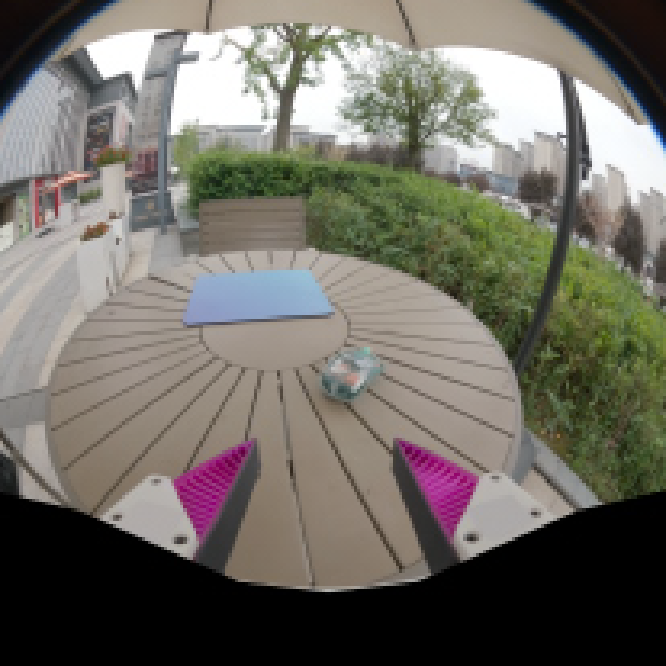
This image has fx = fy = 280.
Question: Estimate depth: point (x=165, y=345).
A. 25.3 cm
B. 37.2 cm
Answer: B.

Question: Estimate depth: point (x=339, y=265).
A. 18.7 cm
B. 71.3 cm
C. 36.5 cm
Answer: B.

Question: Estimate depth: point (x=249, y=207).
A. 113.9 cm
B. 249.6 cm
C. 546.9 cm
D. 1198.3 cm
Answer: A.

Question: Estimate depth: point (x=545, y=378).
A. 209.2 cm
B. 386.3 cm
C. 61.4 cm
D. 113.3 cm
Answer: D.

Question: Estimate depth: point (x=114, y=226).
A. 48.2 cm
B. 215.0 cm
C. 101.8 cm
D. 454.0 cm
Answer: B.

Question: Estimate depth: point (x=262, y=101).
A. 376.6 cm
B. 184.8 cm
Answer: A.

